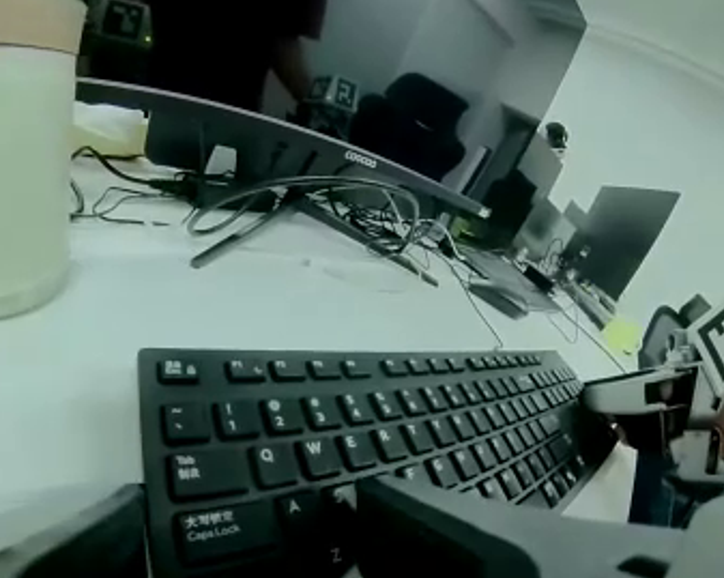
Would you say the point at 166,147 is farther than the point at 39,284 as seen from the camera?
Yes

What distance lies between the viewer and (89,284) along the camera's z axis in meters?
0.147

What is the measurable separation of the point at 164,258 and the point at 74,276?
0.225 feet

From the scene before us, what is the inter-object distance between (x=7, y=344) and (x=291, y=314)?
176 mm

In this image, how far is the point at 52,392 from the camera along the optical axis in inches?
3.45

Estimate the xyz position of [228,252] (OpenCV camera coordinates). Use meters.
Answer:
(-0.110, -0.033, 0.258)

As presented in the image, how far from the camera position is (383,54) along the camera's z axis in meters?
0.291

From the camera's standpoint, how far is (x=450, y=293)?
1.494ft

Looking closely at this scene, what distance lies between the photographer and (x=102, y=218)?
0.210 m

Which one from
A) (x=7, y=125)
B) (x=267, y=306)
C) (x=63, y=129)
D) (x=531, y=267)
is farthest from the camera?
(x=531, y=267)

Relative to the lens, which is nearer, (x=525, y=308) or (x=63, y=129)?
(x=63, y=129)

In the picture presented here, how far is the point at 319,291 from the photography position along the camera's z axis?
278 millimetres

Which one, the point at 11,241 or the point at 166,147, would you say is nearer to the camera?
the point at 11,241

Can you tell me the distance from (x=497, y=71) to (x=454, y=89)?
3.06 inches

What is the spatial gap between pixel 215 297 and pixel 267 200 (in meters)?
0.217

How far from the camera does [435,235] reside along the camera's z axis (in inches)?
26.87

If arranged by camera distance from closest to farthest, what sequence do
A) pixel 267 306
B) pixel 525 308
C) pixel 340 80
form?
1. pixel 267 306
2. pixel 340 80
3. pixel 525 308

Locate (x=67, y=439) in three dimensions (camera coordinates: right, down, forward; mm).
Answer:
(-105, 55, 78)

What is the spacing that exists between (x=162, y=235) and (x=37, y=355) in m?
0.158

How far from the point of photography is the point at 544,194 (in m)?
1.155

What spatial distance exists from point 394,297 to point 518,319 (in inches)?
11.61

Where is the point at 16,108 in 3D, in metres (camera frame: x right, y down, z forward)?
(-0.117, -0.074, 0.068)

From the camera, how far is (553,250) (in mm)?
1429
